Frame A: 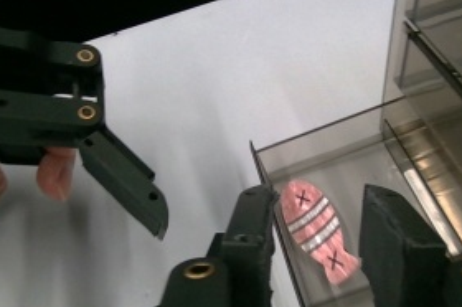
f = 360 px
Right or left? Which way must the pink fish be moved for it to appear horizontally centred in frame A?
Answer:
left
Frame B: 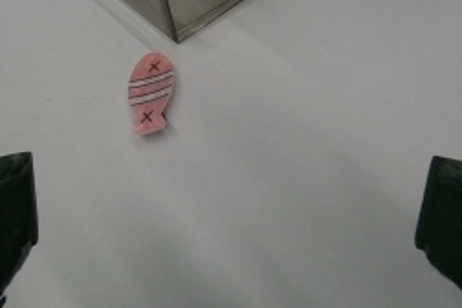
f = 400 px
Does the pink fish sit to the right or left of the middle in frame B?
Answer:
left
